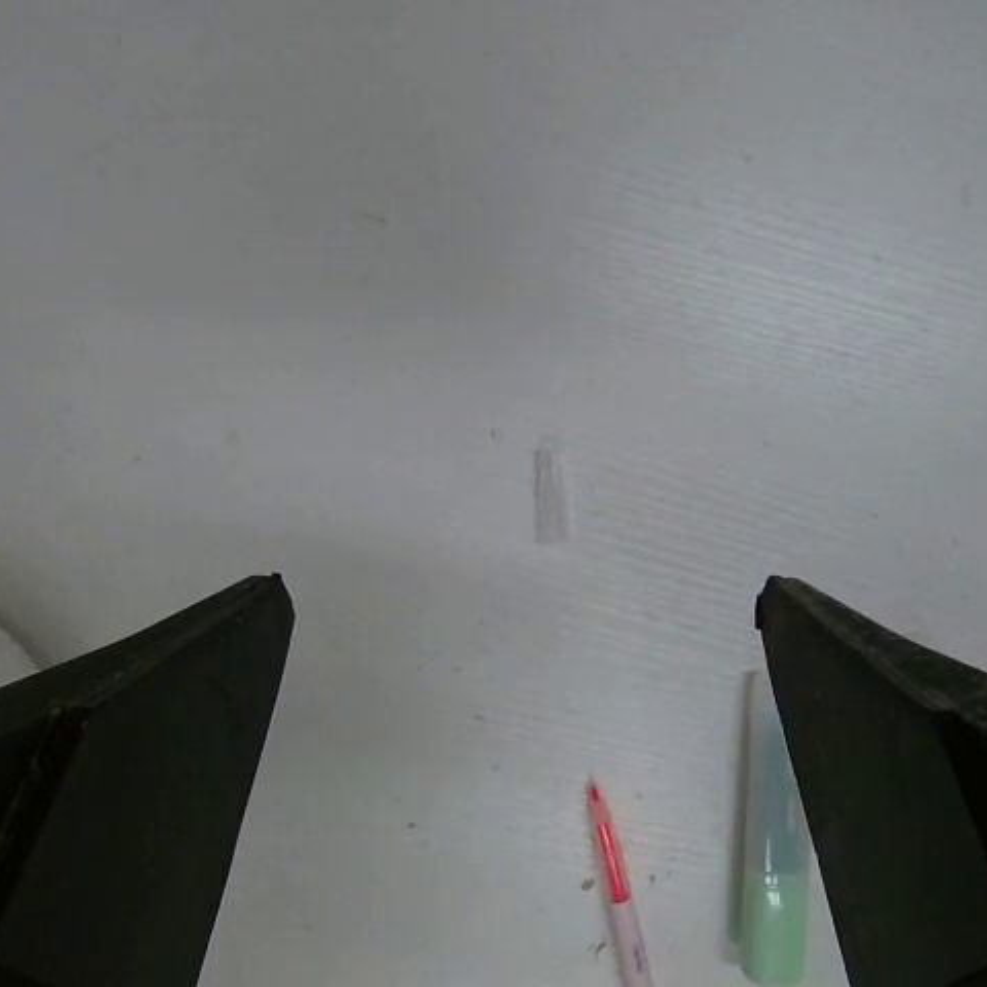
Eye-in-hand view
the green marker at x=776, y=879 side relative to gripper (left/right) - Right
